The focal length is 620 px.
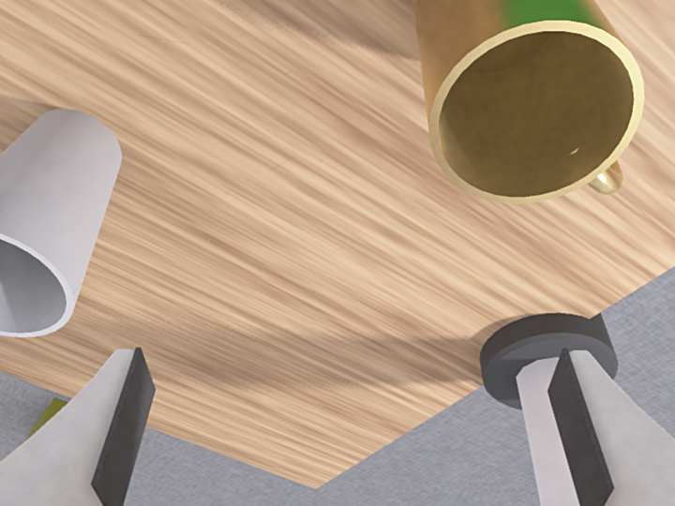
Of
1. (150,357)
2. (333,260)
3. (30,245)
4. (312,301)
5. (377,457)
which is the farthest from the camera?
(377,457)

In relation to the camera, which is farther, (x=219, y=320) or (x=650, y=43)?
(x=219, y=320)

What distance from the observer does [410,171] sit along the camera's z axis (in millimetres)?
333

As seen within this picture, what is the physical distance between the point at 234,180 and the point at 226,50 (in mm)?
76

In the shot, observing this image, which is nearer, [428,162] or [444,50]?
[444,50]

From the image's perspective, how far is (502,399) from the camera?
44.1 centimetres

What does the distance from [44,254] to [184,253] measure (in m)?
0.140

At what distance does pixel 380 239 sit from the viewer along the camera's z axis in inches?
14.47

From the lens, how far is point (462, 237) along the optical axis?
364mm

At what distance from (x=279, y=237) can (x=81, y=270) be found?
12.9 centimetres

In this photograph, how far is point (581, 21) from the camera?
177 mm

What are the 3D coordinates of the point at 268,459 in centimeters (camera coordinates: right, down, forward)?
(-6.2, 18.6, 55.5)

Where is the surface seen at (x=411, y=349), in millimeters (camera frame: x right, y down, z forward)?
(52, 69, 439)

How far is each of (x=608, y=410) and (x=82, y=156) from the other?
264mm

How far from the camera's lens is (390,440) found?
0.525 m

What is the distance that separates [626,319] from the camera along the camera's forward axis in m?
1.376

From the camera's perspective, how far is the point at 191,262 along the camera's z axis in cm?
38.8
